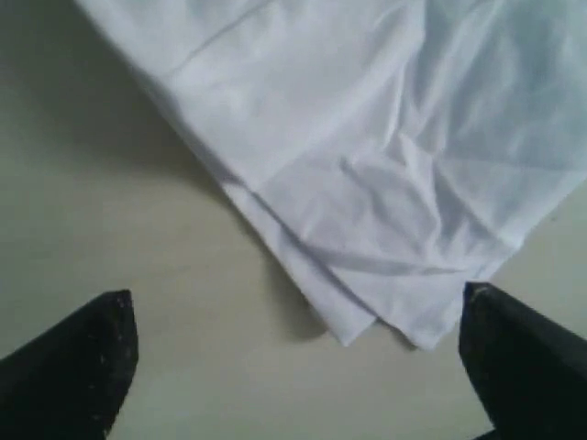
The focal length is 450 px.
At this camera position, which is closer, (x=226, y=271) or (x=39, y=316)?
(x=39, y=316)

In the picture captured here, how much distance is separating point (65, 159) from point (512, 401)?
0.413 ft

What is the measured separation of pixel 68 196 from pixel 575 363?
128 mm

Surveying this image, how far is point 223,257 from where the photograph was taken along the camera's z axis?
16.7 centimetres

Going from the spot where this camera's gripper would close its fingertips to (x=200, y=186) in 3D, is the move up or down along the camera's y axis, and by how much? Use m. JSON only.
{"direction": "up", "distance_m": 0.036}

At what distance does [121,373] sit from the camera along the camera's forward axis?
111mm

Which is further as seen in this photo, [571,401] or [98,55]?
[98,55]

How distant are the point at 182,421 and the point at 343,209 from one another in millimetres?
112

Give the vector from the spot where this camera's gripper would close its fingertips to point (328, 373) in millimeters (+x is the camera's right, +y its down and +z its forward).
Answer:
(17, 55, 107)

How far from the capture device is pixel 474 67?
187mm

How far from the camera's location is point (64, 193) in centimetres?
13.0

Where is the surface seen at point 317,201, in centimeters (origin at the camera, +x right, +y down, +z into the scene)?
(1.0, 0.1, 17.8)

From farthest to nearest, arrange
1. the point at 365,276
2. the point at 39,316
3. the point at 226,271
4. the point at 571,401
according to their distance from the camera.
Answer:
the point at 365,276 → the point at 226,271 → the point at 39,316 → the point at 571,401

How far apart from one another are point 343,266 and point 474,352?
8.7 cm

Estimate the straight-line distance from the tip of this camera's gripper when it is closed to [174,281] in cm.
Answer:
6.0

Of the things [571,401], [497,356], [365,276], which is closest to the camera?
[571,401]

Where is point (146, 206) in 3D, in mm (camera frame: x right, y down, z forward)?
(-46, 2, 144)

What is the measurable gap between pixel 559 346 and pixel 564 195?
0.200 meters

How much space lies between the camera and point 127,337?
11.4 cm

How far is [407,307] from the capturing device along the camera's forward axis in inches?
9.17

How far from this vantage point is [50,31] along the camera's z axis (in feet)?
0.373

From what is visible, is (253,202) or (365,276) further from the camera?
(365,276)

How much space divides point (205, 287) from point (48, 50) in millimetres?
93

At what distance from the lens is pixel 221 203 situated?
157 mm

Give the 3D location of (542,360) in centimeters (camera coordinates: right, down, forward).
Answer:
(4.7, 3.0, 8.5)

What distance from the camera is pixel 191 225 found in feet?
0.507

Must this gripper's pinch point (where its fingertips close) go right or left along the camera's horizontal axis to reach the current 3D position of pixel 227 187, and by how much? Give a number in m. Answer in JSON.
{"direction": "left", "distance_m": 0.024}
